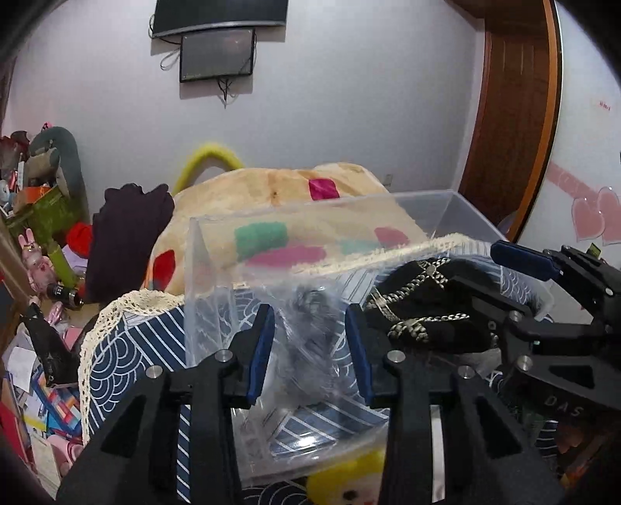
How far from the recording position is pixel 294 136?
133.1cm

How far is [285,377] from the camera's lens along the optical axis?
145 millimetres

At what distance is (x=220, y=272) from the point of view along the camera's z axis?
188mm

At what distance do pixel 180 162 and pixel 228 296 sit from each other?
1337 mm

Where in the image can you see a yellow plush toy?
[349,482]

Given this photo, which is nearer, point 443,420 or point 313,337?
point 443,420

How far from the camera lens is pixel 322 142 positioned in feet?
4.630

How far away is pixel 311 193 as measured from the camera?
65.6 centimetres

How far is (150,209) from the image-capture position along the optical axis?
0.558 meters

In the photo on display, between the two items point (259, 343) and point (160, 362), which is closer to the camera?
point (259, 343)

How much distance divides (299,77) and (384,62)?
60.1 cm

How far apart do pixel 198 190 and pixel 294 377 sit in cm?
63.7

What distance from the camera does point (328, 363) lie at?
154mm

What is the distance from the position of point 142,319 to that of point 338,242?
0.188 metres

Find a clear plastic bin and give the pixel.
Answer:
(310, 217)

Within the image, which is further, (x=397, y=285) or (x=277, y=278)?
(x=277, y=278)

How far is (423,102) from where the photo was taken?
1.400 meters

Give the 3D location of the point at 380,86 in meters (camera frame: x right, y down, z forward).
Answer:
(0.464, -1.091, 1.255)

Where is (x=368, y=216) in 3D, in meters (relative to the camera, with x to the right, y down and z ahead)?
(0.051, -0.031, 0.204)
